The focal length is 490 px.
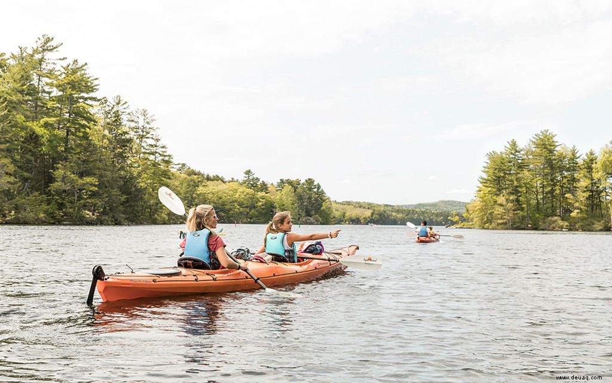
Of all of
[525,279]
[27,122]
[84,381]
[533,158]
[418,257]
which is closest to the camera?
[84,381]

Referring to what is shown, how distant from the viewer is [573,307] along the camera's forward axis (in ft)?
28.5

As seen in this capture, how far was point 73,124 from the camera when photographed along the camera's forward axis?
170ft

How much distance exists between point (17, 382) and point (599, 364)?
5.73 metres

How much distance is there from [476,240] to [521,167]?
45.8 m

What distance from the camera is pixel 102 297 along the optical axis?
7.98m

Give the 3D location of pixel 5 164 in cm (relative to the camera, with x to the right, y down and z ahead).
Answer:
(-2578, -228, 4175)

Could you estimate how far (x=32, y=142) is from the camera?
1919 inches

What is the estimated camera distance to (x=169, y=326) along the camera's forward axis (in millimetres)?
6711

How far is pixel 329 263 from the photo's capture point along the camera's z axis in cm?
1320

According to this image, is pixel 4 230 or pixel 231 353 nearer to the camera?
pixel 231 353

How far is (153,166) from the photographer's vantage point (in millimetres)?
69438

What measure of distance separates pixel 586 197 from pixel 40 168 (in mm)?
68539

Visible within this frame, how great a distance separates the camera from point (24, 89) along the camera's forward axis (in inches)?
1906

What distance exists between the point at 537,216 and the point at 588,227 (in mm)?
8845

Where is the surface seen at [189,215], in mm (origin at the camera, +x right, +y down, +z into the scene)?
(-2094, 425, 8781)

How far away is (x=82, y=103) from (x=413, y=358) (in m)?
53.9

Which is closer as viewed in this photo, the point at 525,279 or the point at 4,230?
the point at 525,279

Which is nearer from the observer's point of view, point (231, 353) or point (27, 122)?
point (231, 353)

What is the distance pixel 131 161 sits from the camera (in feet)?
219

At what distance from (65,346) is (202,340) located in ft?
5.03

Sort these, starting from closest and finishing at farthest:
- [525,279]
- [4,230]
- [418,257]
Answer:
[525,279]
[418,257]
[4,230]

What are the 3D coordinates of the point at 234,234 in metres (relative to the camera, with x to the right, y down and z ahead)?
(-6.60, 4.01, 45.06)
